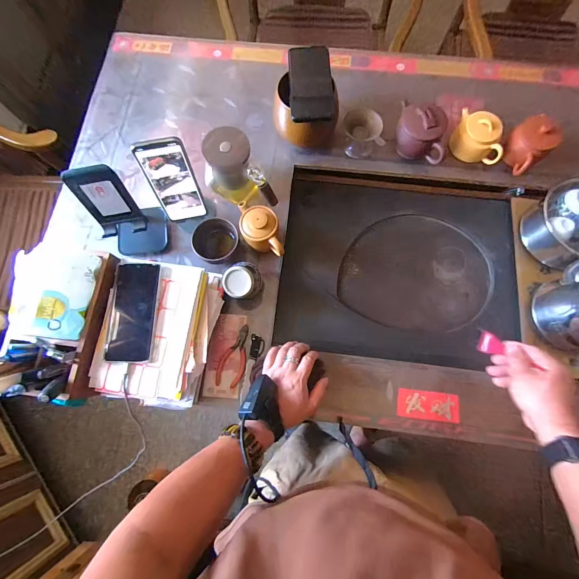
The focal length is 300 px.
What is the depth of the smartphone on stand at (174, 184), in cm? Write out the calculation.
Opposite edges: (154, 139), (185, 220)
True span across the line of sight ≈ 15.3 cm
Span in the image = √((185 − 154)² + (220 − 139)²) = 87 px
Depth = focal length × true span ÷ span in the image = 300 × 15.3 ÷ 87 = 52.8 cm
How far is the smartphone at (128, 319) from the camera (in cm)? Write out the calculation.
Opposite edges: (139, 263), (126, 362)
True span across the line of sight ≈ 16.7 cm
Span in the image = √((139 − 126)² + (362 − 263)²) = 100 px
Depth = focal length × true span ÷ span in the image = 300 × 16.7 ÷ 100 = 50.1 cm
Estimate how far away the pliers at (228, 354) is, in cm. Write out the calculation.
Opposite edges: (245, 324), (231, 389)
True span across the line of sight ≈ 12.5 cm
Span in the image = √((245 − 231)² + (389 − 324)²) = 66 px
Depth = focal length × true span ÷ span in the image = 300 × 12.5 ÷ 66 = 56.8 cm
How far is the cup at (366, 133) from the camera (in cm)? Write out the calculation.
Opposite edges: (363, 108), (363, 158)
True span across the line of sight ≈ 10.9 cm
Span in the image = 158 − 108 = 50 px
Depth = focal length × true span ÷ span in the image = 300 × 10.9 ÷ 50 = 65.4 cm
